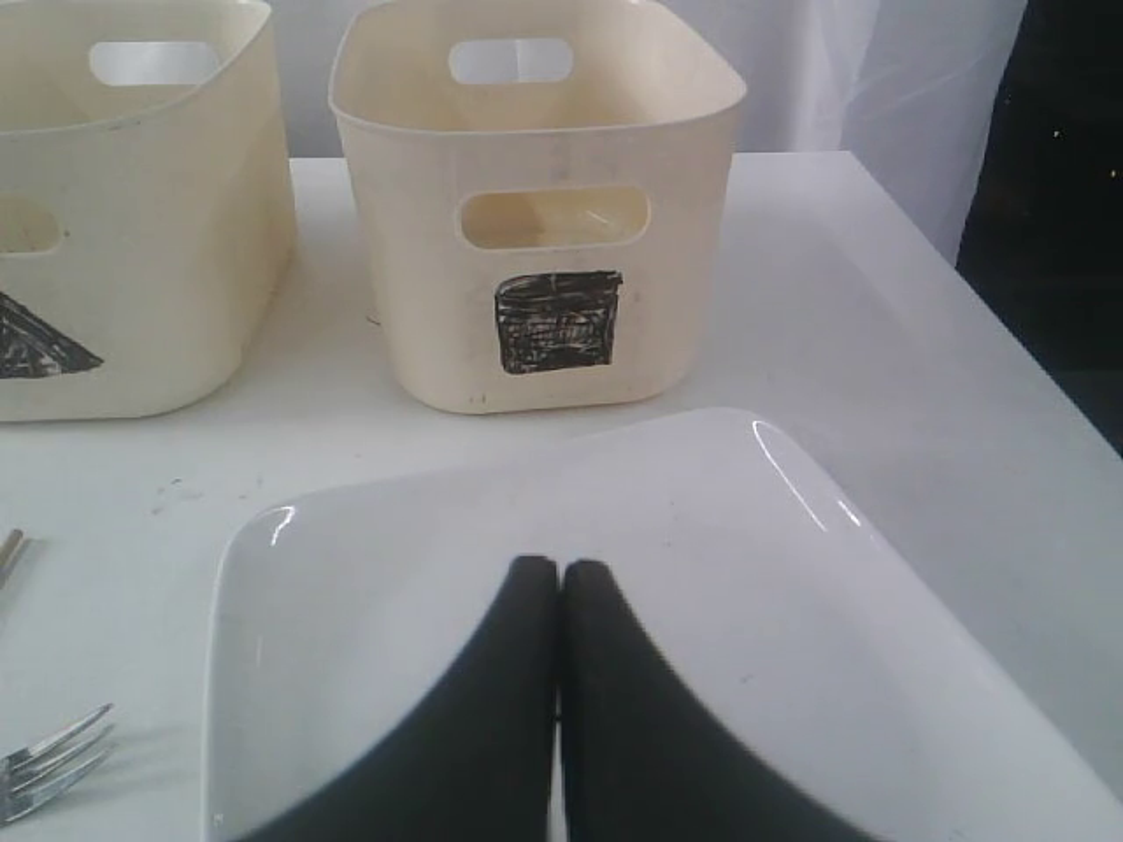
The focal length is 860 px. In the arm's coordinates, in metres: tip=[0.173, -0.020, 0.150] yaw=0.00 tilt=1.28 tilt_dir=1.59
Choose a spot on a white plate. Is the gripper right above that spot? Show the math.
White plate: pixel (702, 509)
Going straight down, the gripper lands: below the image
Offset right in the image: about 0.054 m
Offset up in the image: about 0.188 m
Image right, in the arm's axes = (cos(yaw), sin(yaw)) = (cos(0.00), sin(0.00)) = (1.000, 0.000)
Image up, in the arm's axes = (-sin(yaw), cos(yaw)) = (0.000, 1.000)
Move = offset right * image right + offset up * image up = 0.054 * (1.000, 0.000) + 0.188 * (0.000, 1.000) = (0.054, 0.188) m
Target = tip + move = (0.173, -0.020) + (0.054, 0.188) = (0.227, 0.168) m
Length of the move = sqrt(0.054^2 + 0.188^2) = 0.196 m
Lined up (within 0.02 m)? 0.196 >= 0.02, so no
